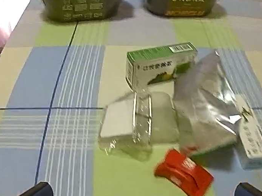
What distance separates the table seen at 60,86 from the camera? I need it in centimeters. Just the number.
45.3

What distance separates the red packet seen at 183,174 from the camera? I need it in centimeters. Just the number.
33.5

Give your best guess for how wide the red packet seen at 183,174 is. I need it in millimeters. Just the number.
37

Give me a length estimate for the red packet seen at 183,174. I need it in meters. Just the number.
0.067

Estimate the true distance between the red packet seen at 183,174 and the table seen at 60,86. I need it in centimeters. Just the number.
25.0

